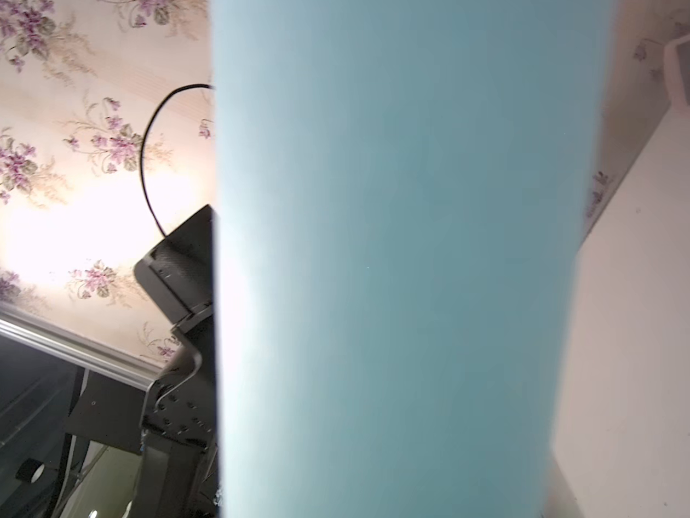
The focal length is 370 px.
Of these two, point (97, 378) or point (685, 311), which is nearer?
point (685, 311)

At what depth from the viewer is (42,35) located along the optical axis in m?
0.532

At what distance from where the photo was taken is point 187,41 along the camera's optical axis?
526 millimetres

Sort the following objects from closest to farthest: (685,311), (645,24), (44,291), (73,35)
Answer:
(685,311) < (645,24) < (73,35) < (44,291)

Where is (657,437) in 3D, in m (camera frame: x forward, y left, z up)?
(0.326, -0.272, -0.143)

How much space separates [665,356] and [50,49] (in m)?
0.849

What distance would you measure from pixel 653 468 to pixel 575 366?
128 mm

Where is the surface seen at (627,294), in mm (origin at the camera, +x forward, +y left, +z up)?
(402, -309, -35)

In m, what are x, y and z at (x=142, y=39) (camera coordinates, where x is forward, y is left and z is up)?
(0.528, 0.298, 0.302)

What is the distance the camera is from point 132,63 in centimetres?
54.1

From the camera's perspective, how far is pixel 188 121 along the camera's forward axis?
0.569 metres

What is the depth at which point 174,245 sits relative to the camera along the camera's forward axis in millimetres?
266

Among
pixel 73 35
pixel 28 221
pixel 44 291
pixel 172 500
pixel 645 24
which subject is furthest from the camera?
pixel 44 291

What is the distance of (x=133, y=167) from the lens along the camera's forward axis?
0.598 m

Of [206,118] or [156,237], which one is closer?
[206,118]

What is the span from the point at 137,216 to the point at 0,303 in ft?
1.097

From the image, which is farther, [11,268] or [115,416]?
[115,416]

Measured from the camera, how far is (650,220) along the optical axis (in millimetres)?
403

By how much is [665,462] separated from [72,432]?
0.978m

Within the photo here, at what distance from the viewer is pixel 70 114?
22.51 inches

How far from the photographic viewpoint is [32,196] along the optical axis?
0.624 meters

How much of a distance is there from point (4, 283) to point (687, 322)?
3.276 feet

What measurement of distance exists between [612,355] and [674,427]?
0.089 m
